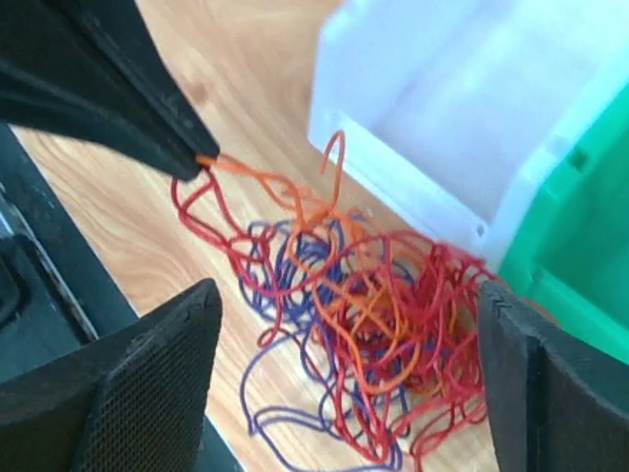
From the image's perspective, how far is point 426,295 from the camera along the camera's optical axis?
0.266 m

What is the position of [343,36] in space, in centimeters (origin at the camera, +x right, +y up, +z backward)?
(1.4, 8.8, -26.9)

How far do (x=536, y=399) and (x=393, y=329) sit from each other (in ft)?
0.549

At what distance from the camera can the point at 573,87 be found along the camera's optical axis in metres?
0.297

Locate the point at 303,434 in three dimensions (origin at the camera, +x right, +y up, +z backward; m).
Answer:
(-0.004, -0.100, -0.315)

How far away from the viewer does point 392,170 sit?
0.282 m

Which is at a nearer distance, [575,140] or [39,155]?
[575,140]

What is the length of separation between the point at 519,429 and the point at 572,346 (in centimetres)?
1.8

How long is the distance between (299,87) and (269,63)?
0.094 feet

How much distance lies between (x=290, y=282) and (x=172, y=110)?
0.160 m

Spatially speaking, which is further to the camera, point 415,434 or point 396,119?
point 396,119

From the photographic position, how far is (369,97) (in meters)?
0.313

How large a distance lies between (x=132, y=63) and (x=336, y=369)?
0.568 feet

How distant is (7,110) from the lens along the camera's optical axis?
178 millimetres

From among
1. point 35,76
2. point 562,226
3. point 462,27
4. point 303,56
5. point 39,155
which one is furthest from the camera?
point 39,155

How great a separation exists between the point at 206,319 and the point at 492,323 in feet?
0.203

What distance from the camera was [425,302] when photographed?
0.266 m

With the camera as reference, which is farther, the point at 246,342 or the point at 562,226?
the point at 246,342

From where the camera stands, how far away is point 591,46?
0.976 feet

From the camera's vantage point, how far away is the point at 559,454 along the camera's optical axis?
83 mm

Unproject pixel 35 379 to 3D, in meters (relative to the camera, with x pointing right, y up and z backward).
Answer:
(-0.040, -0.020, -0.093)

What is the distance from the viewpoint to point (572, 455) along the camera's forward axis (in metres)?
0.077

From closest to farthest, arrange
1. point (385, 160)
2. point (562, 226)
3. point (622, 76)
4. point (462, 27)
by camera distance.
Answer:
point (622, 76)
point (562, 226)
point (385, 160)
point (462, 27)
